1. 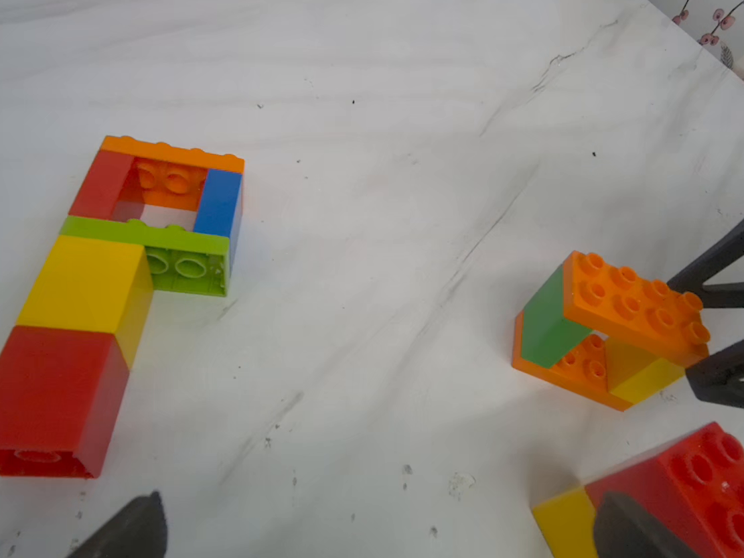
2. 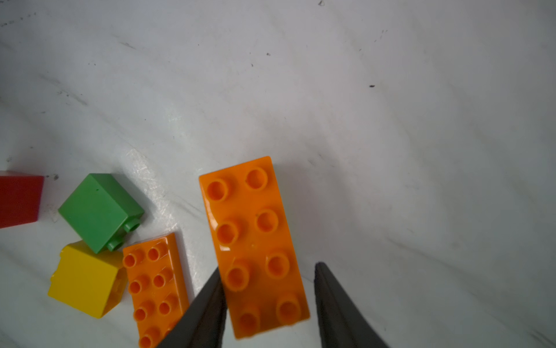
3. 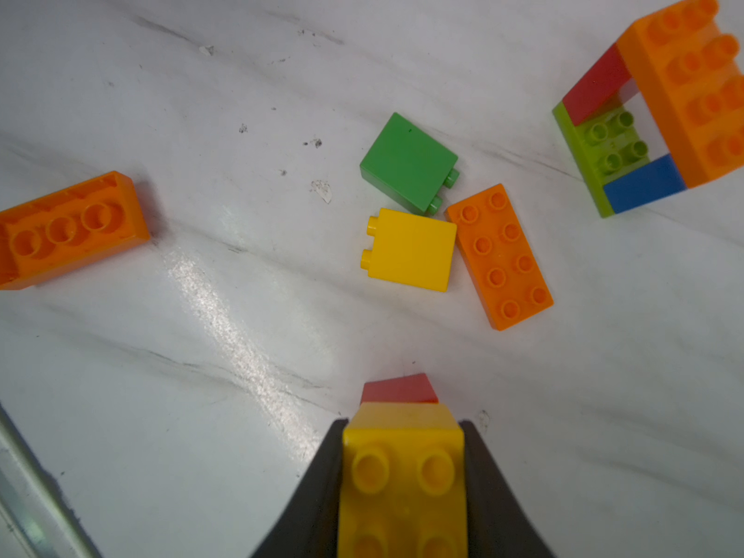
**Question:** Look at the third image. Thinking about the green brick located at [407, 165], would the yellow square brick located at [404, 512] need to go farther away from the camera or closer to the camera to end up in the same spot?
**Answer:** farther

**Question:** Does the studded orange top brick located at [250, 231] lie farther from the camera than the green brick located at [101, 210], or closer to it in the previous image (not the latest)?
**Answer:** closer

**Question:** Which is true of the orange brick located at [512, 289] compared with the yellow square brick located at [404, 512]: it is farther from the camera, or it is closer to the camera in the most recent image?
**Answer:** farther

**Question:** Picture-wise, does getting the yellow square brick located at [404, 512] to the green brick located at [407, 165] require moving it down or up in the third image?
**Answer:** up

